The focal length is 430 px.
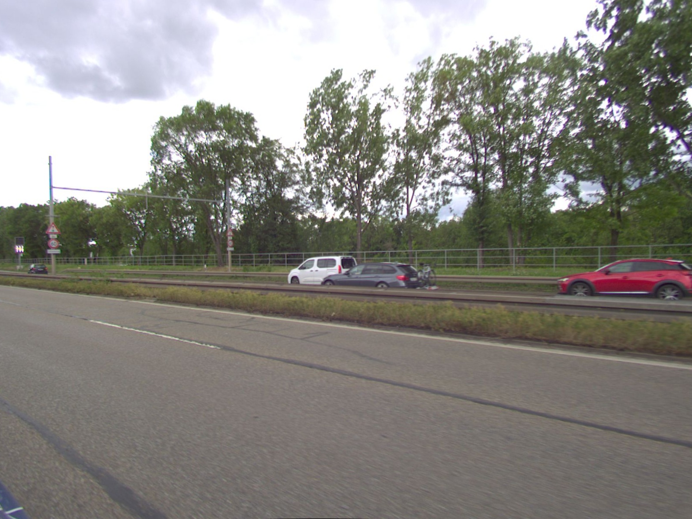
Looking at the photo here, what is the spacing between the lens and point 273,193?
43303mm

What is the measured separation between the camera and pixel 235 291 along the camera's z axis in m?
14.3

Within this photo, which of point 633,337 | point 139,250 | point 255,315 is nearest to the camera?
point 633,337

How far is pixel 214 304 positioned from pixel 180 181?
31.5 metres

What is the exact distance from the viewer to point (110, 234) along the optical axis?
6739cm

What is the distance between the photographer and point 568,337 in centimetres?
760

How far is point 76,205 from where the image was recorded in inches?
2936

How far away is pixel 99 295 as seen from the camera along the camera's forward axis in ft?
62.2

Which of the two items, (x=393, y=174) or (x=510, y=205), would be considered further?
(x=393, y=174)

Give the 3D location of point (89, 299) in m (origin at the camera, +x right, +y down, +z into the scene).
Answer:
(-10.28, 1.58, 16.74)

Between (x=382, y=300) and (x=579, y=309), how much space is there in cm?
387

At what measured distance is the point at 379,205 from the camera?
1500 inches

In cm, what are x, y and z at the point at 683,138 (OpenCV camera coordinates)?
(1318, -462, 1772)

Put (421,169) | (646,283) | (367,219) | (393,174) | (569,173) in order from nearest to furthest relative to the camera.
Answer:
(646,283) < (569,173) < (421,169) < (367,219) < (393,174)

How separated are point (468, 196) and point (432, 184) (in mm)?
5227

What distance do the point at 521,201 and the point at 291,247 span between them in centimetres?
2237

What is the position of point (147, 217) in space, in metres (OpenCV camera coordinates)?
(-26.85, -5.50, 56.82)

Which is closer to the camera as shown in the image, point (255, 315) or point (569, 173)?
point (255, 315)

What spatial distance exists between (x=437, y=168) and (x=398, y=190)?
3.67 metres

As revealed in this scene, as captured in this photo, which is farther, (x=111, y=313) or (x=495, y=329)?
(x=111, y=313)

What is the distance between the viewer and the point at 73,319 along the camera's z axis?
10.7m

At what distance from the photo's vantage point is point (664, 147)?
17890mm

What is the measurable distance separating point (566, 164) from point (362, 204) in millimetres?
15462
